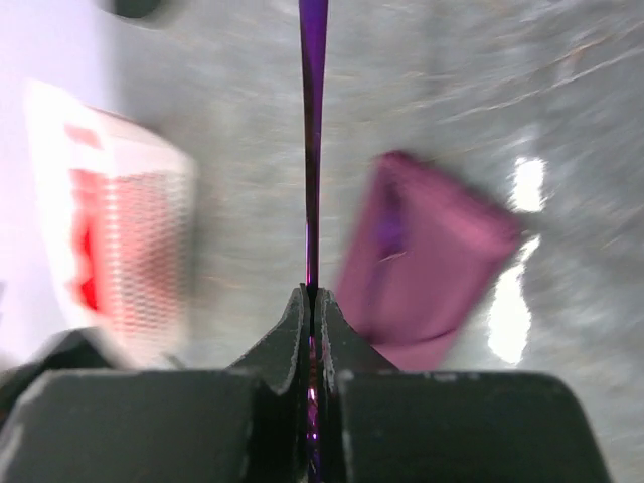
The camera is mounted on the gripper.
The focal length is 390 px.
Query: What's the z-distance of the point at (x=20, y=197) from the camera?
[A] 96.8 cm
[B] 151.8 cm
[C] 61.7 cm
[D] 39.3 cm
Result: [C] 61.7 cm
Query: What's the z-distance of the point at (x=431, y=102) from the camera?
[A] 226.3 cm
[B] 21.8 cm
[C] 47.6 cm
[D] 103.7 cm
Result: [B] 21.8 cm
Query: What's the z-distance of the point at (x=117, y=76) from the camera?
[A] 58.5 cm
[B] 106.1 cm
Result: [A] 58.5 cm
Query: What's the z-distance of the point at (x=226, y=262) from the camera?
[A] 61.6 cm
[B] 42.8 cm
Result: [B] 42.8 cm
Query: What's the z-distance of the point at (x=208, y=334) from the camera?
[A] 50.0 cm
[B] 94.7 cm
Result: [A] 50.0 cm
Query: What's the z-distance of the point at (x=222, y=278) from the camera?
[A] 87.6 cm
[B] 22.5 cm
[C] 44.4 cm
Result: [C] 44.4 cm
